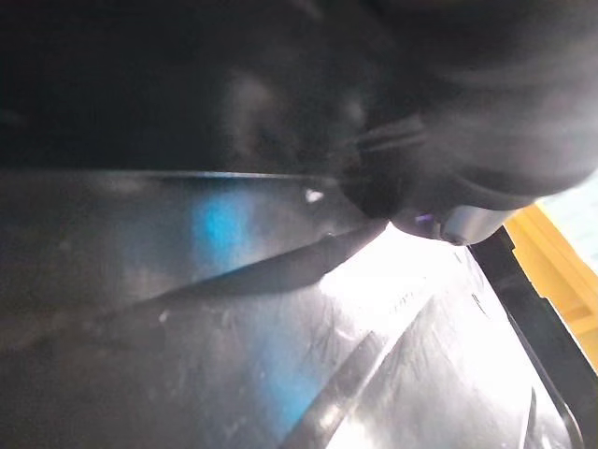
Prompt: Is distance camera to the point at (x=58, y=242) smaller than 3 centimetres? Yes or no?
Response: No

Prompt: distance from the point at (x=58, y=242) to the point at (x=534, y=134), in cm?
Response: ~12 centimetres

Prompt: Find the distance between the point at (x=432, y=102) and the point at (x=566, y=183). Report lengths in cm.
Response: Approximately 4 centimetres.

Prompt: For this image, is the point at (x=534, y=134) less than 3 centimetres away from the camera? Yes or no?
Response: No

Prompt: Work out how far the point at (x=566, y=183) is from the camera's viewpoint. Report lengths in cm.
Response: That's 8 centimetres.

